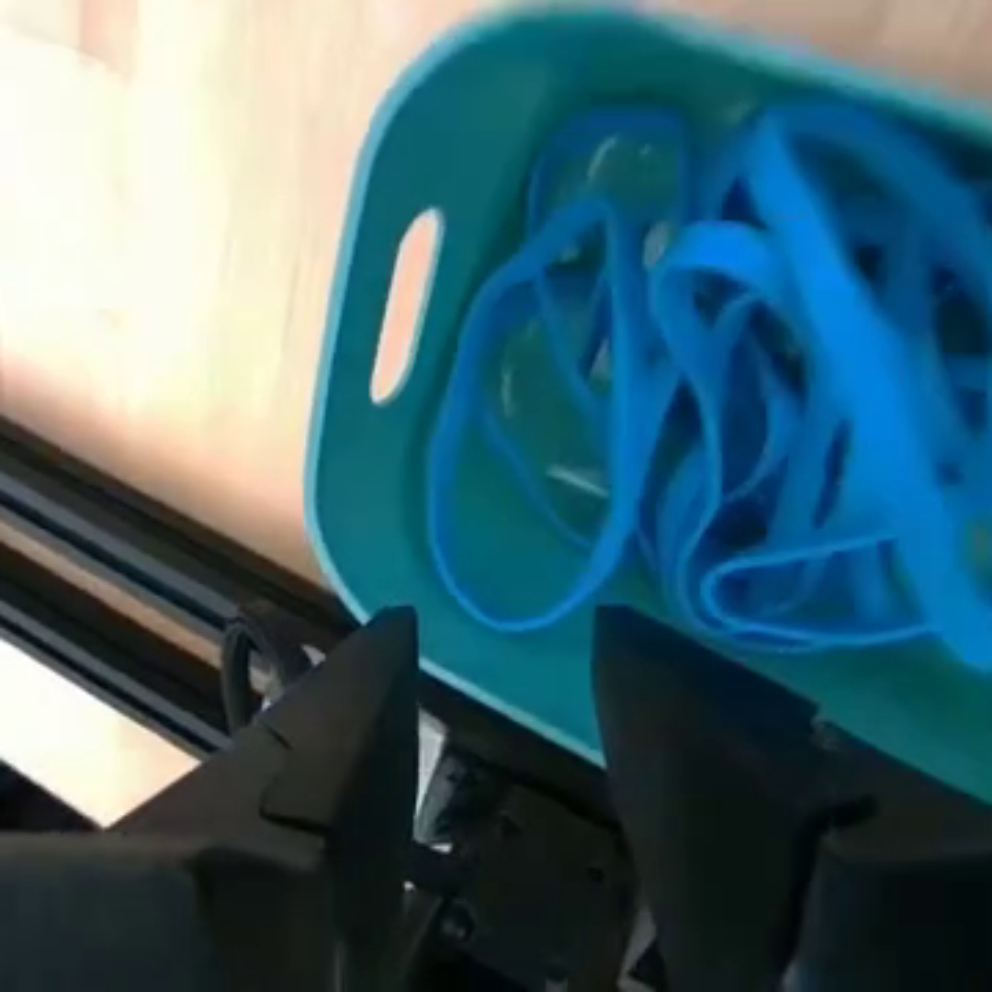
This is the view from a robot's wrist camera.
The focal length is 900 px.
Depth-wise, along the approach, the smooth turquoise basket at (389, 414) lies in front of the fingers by 5.4 centimetres.
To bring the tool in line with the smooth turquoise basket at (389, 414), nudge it left.
